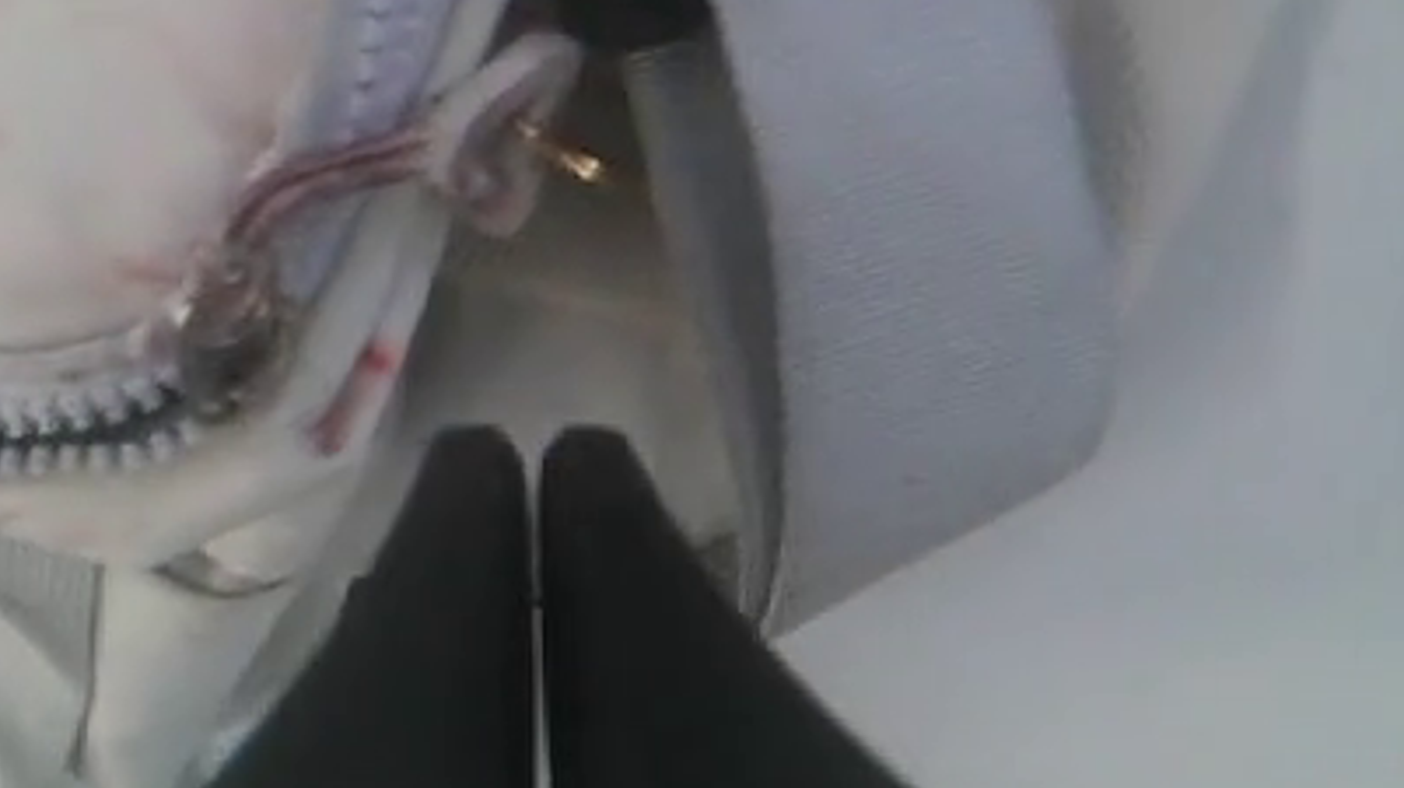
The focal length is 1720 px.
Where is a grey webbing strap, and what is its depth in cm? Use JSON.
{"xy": [863, 148], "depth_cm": 17.4}
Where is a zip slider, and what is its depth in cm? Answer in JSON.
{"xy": [474, 148], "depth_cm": 17.7}
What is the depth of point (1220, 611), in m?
0.21
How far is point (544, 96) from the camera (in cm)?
18.4
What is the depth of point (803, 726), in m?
0.08
